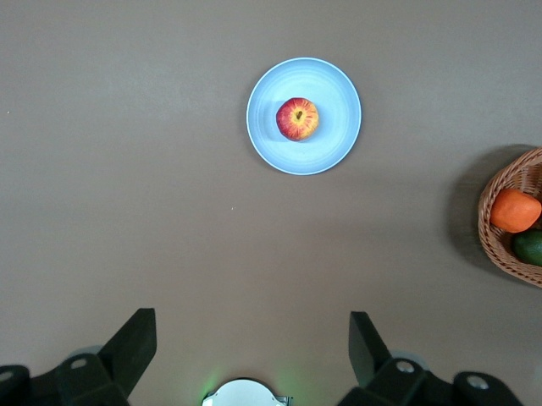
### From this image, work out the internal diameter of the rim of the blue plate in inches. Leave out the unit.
7

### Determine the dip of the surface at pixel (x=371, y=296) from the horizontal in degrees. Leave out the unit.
0

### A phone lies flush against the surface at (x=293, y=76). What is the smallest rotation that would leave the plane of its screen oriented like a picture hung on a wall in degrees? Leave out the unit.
74

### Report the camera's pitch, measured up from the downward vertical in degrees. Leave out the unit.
13

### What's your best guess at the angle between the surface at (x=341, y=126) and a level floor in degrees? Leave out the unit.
18

